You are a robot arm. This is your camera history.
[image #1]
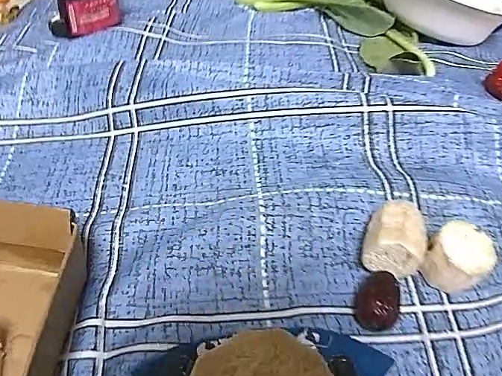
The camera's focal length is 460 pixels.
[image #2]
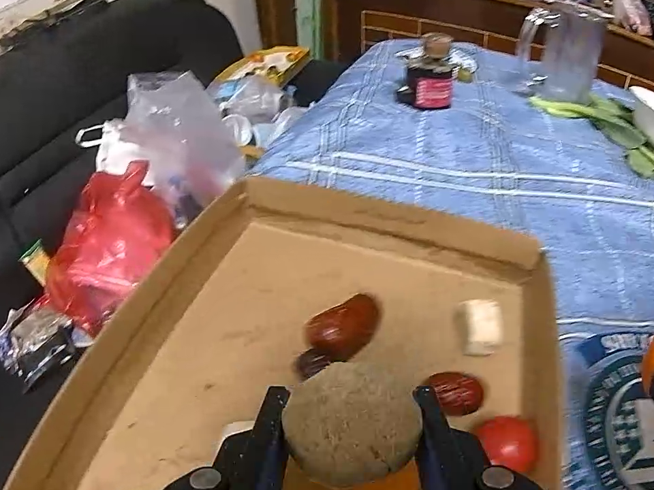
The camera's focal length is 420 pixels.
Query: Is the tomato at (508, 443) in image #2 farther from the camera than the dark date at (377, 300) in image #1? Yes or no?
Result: no
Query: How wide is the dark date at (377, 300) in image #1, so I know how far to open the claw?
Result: 2.0 centimetres
